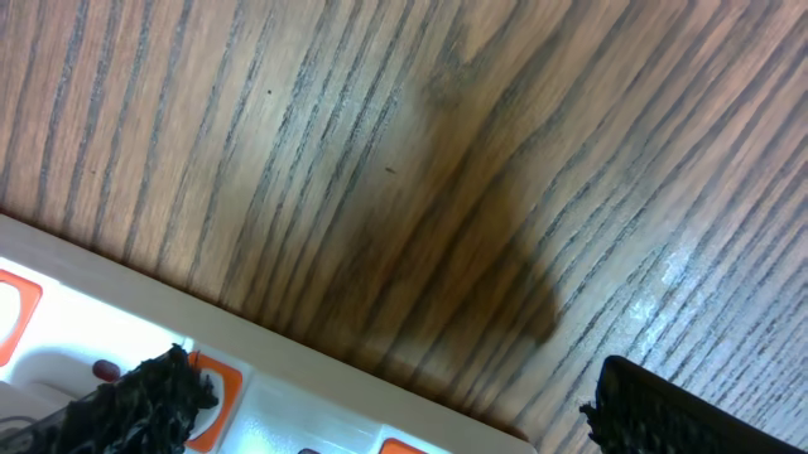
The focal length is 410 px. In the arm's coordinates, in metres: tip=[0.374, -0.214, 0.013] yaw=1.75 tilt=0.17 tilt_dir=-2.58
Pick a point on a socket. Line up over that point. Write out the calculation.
Socket: at (292, 380)
Spot straight below the gripper: (405, 326)
Gap right in the picture: about -0.028 m
Gap up in the picture: about -0.007 m
Picture right, in the arm's axes = (cos(yaw), sin(yaw)) = (cos(1.75), sin(1.75)) = (-0.178, 0.984)
Picture up, in the arm's axes = (-sin(yaw), cos(yaw)) = (-0.984, -0.178)
Move = gap right * picture right + gap up * picture up = -0.028 * (-0.178, 0.984) + (-0.007) * (-0.984, -0.178) = (0.012, -0.026) m
Target = tip + move = (0.374, -0.214) + (0.012, -0.026) = (0.386, -0.240) m
Length of the move = sqrt(0.012^2 + (-0.026)^2) = 0.029 m
Lined up already (within 0.02 m)? 0.029 >= 0.02, so no
